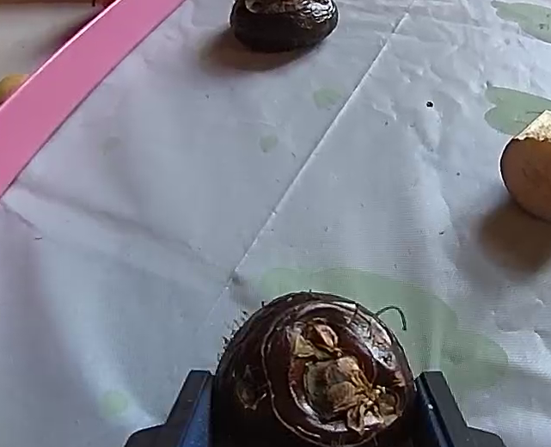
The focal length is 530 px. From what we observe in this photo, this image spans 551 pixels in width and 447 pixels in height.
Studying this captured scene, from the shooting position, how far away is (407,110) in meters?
0.198

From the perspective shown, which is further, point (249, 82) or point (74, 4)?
point (74, 4)

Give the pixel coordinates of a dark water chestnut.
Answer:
(315, 389)

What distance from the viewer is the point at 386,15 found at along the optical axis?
9.83 inches

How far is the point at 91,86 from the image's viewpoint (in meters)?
0.216

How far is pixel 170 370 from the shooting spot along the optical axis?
130mm

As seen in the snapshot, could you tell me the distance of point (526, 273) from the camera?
0.143 m

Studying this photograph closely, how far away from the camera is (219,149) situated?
0.187 m

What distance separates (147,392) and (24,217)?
3.30 inches

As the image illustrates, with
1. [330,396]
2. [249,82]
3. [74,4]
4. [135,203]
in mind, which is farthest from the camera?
[74,4]

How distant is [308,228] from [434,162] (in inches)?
2.12

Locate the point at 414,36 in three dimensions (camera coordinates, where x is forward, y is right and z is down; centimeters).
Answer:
(23.5, 6.5, -9.0)

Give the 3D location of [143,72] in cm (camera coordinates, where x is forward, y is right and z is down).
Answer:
(22.6, -6.0, -6.8)

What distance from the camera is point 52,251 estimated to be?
0.159 m

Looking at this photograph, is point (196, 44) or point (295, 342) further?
point (196, 44)

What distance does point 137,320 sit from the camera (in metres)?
0.140

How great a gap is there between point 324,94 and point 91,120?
0.095 meters
